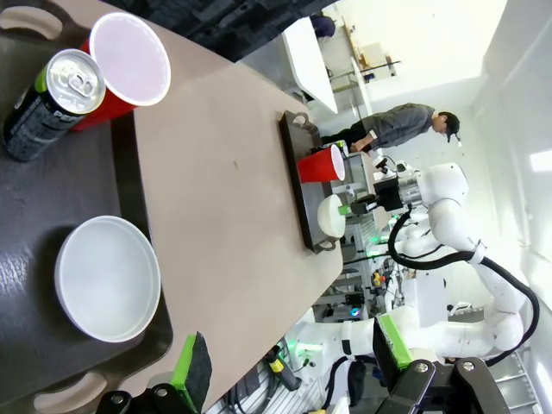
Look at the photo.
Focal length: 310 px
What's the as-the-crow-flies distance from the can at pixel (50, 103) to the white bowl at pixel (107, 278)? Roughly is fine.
Best guess: 0.19 metres.
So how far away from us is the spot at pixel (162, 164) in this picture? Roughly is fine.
The depth is 0.43 metres.
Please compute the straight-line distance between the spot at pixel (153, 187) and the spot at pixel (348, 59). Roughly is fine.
About 3.70 metres apart.
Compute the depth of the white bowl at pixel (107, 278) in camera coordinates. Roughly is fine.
0.29 metres from the camera.
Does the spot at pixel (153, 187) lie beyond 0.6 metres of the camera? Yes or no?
no
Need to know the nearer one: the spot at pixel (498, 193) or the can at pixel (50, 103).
The can at pixel (50, 103) sits closer.
